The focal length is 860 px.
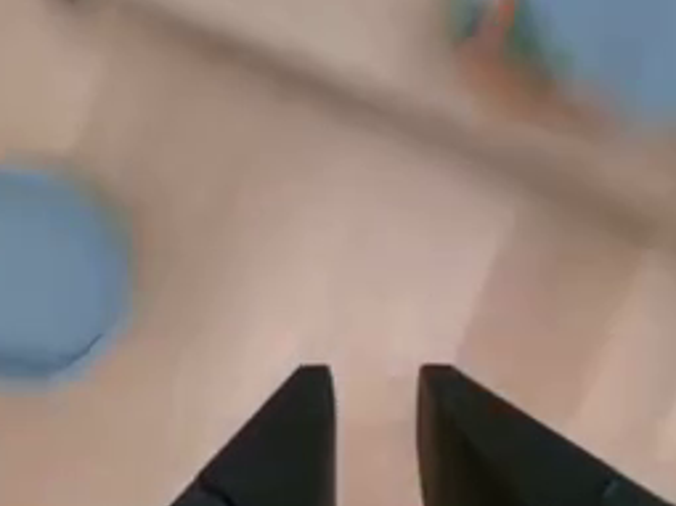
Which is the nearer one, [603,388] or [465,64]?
[465,64]

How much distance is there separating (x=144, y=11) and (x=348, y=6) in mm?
72

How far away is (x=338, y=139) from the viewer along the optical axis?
276 millimetres

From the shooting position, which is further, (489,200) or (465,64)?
(489,200)

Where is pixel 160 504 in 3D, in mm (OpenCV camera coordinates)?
(-59, 84, 284)

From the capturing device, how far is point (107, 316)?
24.1 cm

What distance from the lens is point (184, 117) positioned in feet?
0.878

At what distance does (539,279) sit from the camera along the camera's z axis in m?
0.294

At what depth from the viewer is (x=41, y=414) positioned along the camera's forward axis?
0.897 feet

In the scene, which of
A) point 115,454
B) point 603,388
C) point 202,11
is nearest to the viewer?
point 202,11

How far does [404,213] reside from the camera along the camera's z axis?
0.930ft

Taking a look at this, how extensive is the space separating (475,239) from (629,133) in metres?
0.064

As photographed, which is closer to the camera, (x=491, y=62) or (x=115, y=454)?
(x=491, y=62)

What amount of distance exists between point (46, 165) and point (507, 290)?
155mm

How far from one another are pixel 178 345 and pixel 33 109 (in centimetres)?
8.7

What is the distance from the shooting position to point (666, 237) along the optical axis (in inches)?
11.79

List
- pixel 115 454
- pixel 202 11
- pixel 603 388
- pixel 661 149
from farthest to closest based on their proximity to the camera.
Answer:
1. pixel 603 388
2. pixel 115 454
3. pixel 661 149
4. pixel 202 11

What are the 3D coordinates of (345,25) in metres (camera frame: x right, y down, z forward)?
(0.002, -0.060, 0.227)

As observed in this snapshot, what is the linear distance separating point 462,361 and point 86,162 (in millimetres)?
140

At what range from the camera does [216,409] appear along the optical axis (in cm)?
28.3

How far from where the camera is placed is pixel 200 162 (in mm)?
270

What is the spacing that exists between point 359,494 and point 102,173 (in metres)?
0.138

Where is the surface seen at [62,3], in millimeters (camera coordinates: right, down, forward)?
(-83, -75, 257)
